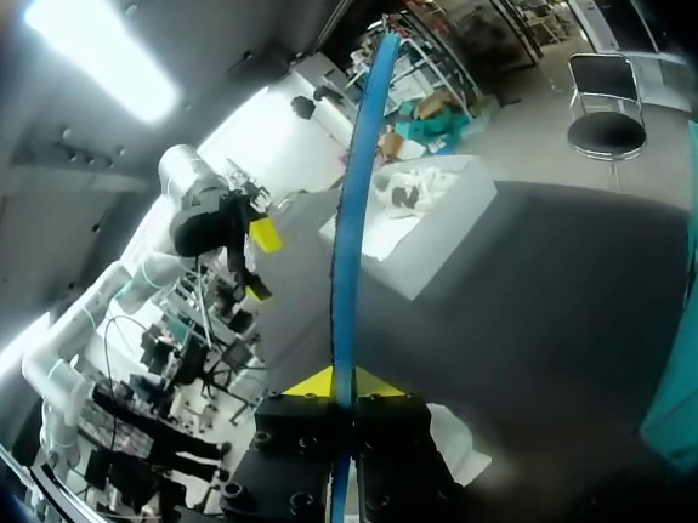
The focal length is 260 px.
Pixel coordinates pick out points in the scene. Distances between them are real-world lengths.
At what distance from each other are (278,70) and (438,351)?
533.3cm

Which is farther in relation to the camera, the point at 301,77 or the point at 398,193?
the point at 301,77

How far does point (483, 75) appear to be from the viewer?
2.503 meters

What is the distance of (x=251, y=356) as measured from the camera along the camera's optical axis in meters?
1.818

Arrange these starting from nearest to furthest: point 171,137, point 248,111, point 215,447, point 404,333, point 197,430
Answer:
point 404,333, point 215,447, point 197,430, point 171,137, point 248,111

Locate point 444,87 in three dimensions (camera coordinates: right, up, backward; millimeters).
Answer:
(1208, 2219, -2544)

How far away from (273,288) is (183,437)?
175.7 centimetres

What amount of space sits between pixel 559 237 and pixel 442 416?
0.305m

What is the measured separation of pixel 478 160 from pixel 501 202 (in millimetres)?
90

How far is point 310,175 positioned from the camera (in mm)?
4630

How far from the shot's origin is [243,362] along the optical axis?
5.991ft

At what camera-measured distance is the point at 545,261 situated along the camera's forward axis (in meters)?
0.280

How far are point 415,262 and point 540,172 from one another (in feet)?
5.769

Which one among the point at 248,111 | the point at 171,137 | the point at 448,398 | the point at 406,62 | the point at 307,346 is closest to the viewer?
the point at 448,398

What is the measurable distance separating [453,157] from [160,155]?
16.124 ft

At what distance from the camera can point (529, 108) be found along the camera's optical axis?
6.569 ft

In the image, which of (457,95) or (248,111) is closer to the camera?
(457,95)

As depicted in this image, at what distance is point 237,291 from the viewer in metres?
3.285

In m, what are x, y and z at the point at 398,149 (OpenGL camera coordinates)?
(0.675, 1.529, -3.229)

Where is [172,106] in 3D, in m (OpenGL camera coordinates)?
(-2.812, 2.557, -2.834)

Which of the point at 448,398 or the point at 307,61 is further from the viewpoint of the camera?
the point at 307,61

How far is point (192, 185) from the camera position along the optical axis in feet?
1.096

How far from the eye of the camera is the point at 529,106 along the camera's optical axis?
2029 mm
